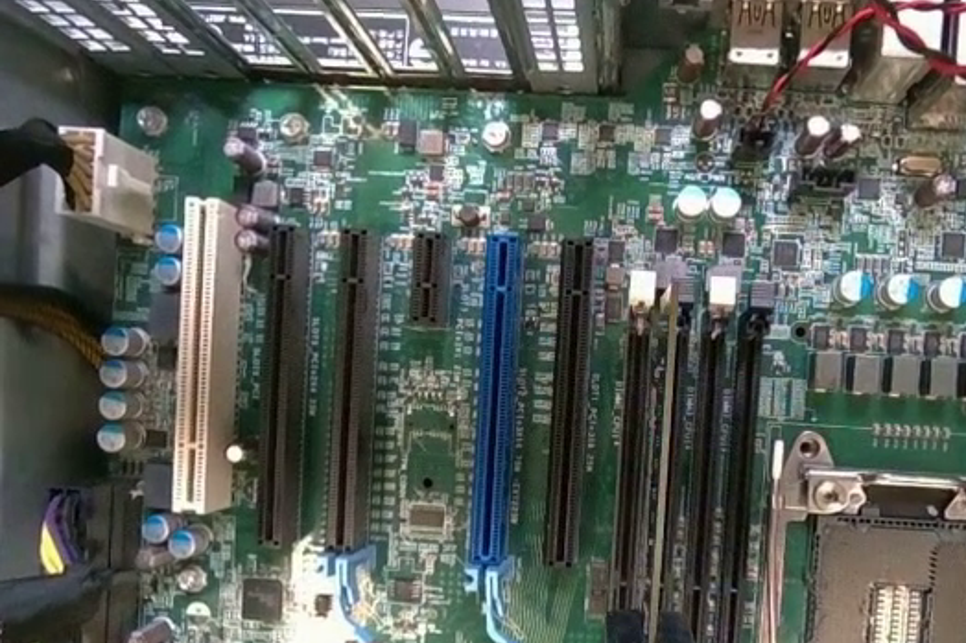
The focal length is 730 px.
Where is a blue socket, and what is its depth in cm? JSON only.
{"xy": [496, 402], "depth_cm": 19.7}
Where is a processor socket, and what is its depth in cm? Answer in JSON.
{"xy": [902, 603], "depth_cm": 20.1}
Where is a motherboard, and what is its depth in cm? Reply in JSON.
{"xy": [426, 478], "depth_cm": 20.5}
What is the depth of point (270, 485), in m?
0.20
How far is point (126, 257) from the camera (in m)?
0.21
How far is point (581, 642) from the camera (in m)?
0.21
